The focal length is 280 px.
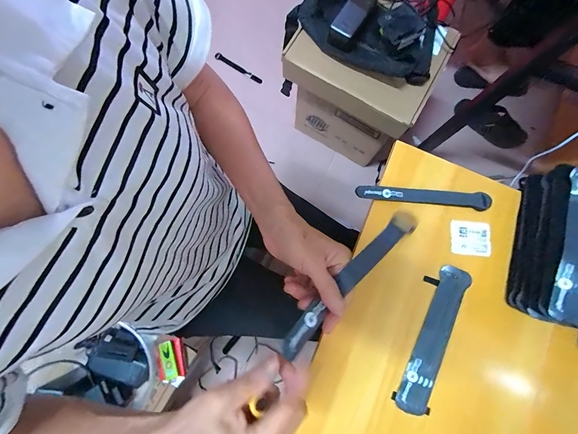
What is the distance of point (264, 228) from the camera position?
30.6 centimetres

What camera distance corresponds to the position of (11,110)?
13.6 cm

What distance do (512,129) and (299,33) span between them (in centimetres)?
84.8

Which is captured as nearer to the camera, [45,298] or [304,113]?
[45,298]

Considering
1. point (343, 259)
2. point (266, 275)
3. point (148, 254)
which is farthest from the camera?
point (266, 275)

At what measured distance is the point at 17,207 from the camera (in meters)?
0.156

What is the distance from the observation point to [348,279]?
305 mm

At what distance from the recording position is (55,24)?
5.63 inches

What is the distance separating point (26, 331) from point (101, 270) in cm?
5.2

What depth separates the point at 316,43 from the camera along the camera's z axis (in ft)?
2.060

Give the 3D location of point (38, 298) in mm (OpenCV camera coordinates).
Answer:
(-157, 51, 186)

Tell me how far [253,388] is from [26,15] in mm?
272

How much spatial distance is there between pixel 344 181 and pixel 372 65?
0.433 metres

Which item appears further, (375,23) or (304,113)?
(304,113)

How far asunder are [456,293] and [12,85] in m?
0.479

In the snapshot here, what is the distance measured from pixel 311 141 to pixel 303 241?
2.668 ft

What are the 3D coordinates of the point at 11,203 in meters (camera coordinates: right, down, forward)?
(-0.144, -0.007, 0.153)

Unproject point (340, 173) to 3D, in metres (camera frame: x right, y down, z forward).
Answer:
(0.184, -0.153, 0.993)

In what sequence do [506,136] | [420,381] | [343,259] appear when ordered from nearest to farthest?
1. [343,259]
2. [420,381]
3. [506,136]

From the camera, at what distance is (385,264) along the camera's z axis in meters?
0.416

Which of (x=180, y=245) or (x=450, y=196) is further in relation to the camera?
(x=450, y=196)

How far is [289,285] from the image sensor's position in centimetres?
29.0

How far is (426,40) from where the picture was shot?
61.9 cm
